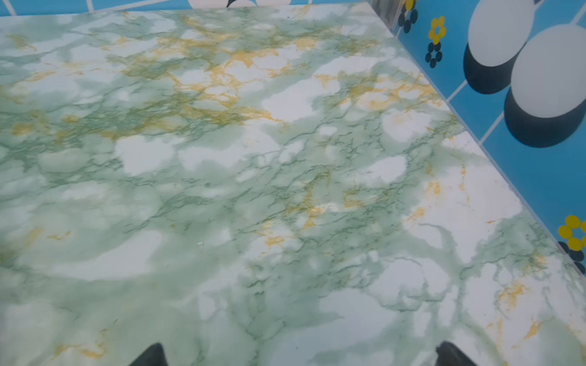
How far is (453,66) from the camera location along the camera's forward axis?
38.4 cm

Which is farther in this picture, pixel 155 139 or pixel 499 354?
pixel 155 139

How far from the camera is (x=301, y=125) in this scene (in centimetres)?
27.9

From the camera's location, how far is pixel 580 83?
262 mm

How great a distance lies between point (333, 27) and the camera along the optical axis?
0.397 metres

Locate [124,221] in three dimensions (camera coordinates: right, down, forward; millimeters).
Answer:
(-118, 26, 204)

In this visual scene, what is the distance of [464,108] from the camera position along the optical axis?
1.223ft

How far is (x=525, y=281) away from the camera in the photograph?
0.215 metres

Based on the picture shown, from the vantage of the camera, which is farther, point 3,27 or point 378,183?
point 3,27

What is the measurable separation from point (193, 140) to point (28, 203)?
4.76 inches

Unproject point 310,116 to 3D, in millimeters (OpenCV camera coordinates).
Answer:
(17, -59, 289)

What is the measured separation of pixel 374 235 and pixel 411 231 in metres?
0.030

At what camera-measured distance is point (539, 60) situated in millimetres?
291

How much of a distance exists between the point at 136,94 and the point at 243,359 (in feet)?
0.775

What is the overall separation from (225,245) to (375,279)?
10.5 cm

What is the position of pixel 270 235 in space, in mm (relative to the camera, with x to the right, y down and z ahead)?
(-16, 36, 211)

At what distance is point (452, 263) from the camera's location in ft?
0.707

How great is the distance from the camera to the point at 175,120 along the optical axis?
264 millimetres

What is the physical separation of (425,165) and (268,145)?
14.0 centimetres

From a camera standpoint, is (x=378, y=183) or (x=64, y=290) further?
(x=378, y=183)

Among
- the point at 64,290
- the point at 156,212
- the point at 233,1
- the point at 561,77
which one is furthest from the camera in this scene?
the point at 233,1

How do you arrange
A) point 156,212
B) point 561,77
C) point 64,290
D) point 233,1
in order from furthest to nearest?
point 233,1 → point 561,77 → point 156,212 → point 64,290

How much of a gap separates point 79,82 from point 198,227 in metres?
0.191
